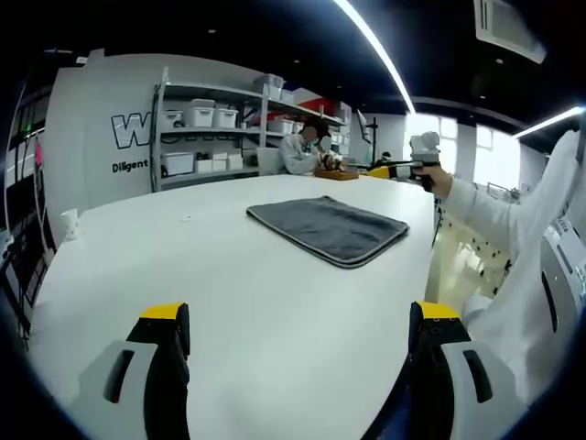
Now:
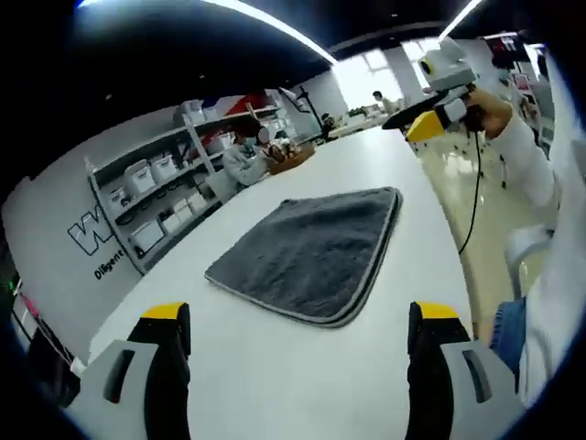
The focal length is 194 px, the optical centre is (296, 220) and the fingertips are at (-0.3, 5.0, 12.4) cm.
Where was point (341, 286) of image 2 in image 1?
[354, 250]
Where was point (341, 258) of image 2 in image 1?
[359, 239]
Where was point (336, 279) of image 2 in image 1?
[351, 246]
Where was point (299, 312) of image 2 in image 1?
[323, 250]
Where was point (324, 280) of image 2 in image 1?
[344, 243]
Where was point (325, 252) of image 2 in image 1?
[349, 233]
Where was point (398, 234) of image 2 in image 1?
[398, 246]
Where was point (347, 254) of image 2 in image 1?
[363, 239]
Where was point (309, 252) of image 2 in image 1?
[338, 228]
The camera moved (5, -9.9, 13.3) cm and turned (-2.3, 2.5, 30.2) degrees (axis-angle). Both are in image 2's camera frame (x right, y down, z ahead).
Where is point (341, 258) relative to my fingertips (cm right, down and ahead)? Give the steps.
Same point in image 1: (359, 239)
Lens distortion: small
With the camera's turn undone = (359, 239) rotated by (2.3, -2.5, -30.2) degrees = (349, 200)
Shift in y = 200 - 258 = -58 px
Pixels from centre = 200 - 220 = -20 px
Depth = (focal length * move down - pixels from centre * move ahead) / shift = (194 * (-9.9) - (-20) * 13.3) / (-58) = (-1920.6 - (-266)) / (-58) = -1654.6 / (-58) = 28.5 cm
Right of the camera ≈ 6.9 cm
Down from the camera ≈ 5.7 cm
From the fingertips = (right, down, depth) - fingertips = (6.9, 5.7, 28.5) - (-0.3, 5.0, 12.4) = (7.2, 0.7, 16.1) cm
Between the fingers? no
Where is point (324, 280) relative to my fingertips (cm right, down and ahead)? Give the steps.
Same point in image 1: (344, 243)
Lens distortion: small
With the camera's turn undone = (344, 243) rotated by (2.3, -2.5, -30.2) degrees = (338, 211)
Shift in y = 211 - 280 = -69 px
Pixels from centre = 211 - 220 = -9 px
Depth = (focal length * move down - pixels from centre * move ahead) / shift = (194 * (-9.9) - (-9) * 13.3) / (-69) = (-1920.6 - (-119.7)) / (-69) = -1800.9 / (-69) = 26.1 cm
Right of the camera ≈ 3.9 cm
Down from the camera ≈ 8.4 cm
From the fingertips = (right, down, depth) - fingertips = (3.9, 8.4, 26.1) - (-0.3, 5.0, 12.4) = (4.2, 3.4, 13.7) cm
Between the fingers? no
